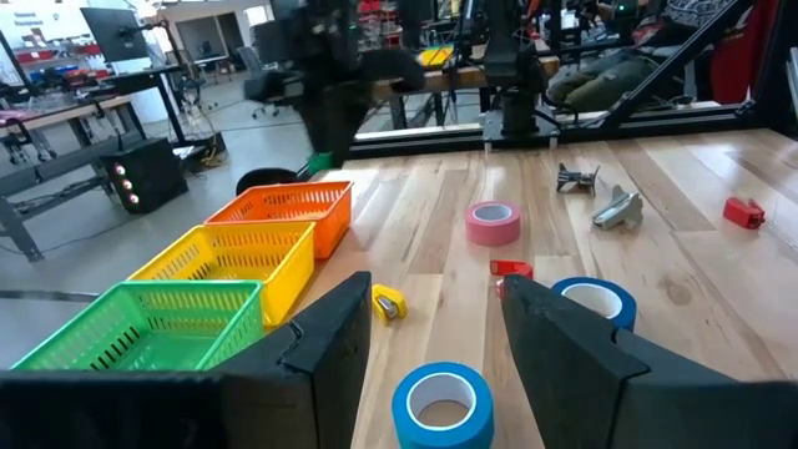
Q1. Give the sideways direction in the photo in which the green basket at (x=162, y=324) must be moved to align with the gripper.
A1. Right

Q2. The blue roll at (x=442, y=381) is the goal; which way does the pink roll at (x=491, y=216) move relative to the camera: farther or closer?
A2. Closer

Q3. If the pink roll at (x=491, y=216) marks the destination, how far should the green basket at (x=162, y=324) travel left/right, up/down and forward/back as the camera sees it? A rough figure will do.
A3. 32 cm to the right; 10 cm up; 9 cm forward

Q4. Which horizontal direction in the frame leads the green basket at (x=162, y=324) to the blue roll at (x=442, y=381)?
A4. Right

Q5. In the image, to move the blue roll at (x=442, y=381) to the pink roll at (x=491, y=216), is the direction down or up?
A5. Up

